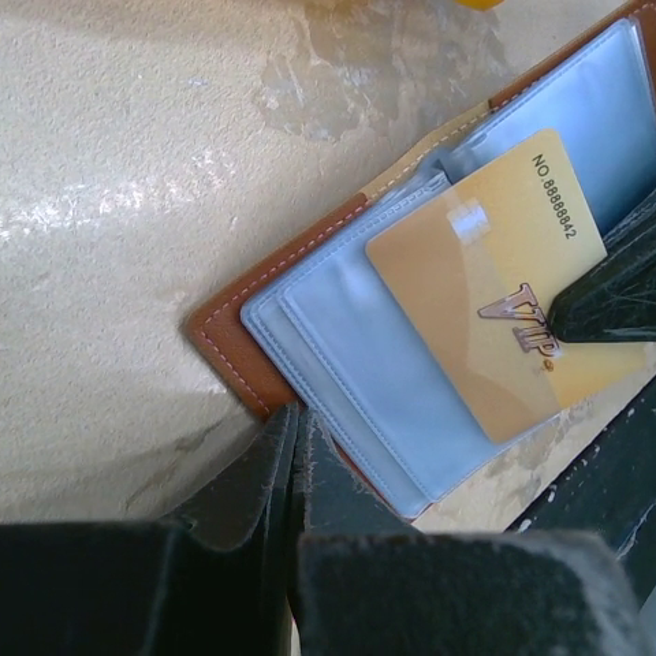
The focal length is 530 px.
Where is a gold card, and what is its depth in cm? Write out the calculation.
Location: (477, 263)
Endpoints: (431, 350), (602, 242)
Span in pixels = √((602 − 431)² + (350 − 242)²) = 202 px
Physical span ≈ 5.4 cm
Depth = focal length × physical span ÷ span in pixels = 530 × 5.4 ÷ 202 = 14.2 cm
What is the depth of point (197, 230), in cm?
13.6
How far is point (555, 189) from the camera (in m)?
0.134
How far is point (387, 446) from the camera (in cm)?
15.7
